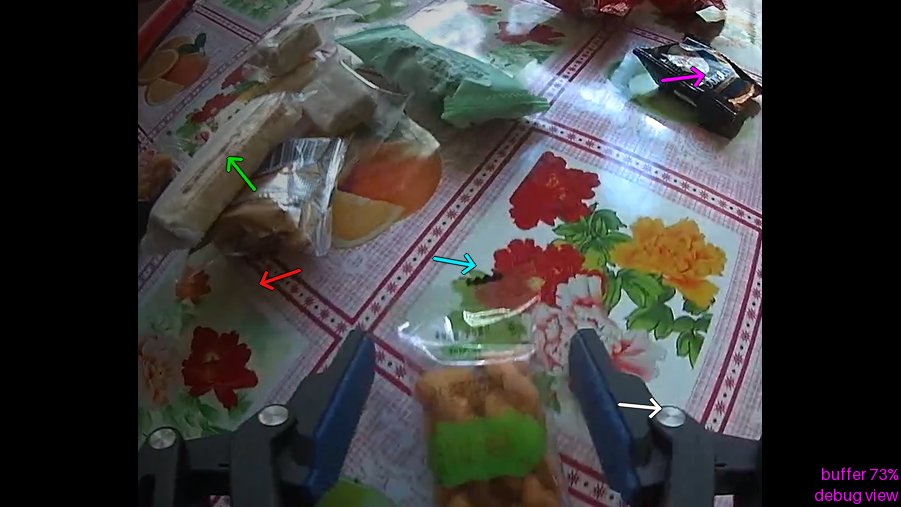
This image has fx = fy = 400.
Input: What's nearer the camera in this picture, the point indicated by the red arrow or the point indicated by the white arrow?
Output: The point indicated by the white arrow is closer.
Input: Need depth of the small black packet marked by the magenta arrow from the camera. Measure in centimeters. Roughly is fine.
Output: Roughly 16 centimetres from the viewpoint.
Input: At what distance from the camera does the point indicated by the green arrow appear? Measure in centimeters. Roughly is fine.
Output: I'd say 14 centimetres.
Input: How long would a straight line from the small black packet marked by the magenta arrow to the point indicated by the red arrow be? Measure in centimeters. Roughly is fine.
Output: approx 23 centimetres
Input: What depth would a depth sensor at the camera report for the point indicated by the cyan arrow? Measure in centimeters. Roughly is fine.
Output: 15 centimetres.
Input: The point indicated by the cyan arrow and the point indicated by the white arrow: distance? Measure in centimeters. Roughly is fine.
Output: Straight line: 9 centimetres.
